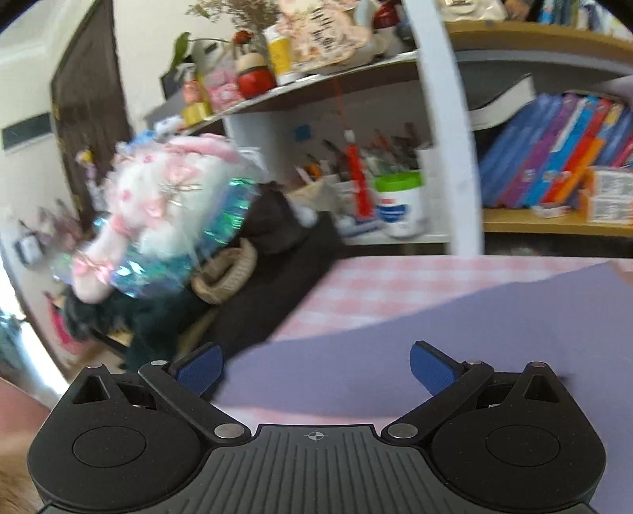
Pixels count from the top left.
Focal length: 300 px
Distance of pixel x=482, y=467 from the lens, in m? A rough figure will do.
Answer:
0.04 m.
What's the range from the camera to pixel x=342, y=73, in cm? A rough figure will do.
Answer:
Its depth is about 40 cm.
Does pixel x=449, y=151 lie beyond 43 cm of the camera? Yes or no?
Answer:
no
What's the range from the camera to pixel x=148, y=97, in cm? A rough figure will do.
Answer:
Around 91 cm.
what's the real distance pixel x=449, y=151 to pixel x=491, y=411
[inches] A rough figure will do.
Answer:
Roughly 14 in.
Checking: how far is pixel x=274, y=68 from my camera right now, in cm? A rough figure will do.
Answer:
45 cm, roughly.
